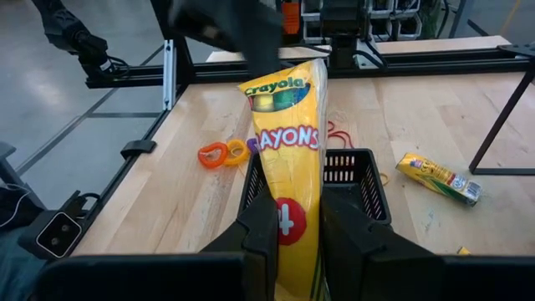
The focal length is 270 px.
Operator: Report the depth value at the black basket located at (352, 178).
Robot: 364 millimetres.
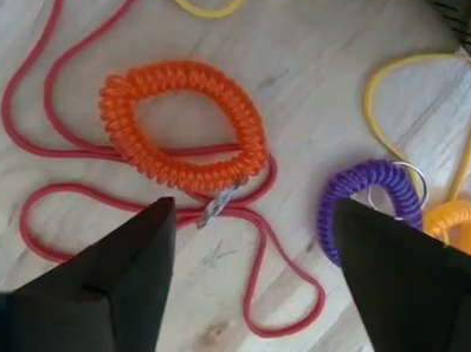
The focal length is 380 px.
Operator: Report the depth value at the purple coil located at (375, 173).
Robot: 150 millimetres.
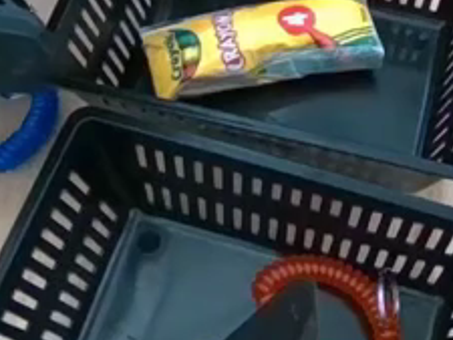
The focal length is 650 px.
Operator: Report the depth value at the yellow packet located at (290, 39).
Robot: 259 millimetres.
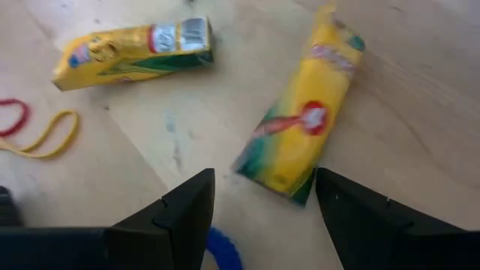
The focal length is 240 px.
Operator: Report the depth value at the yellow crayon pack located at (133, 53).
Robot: 140 millimetres.
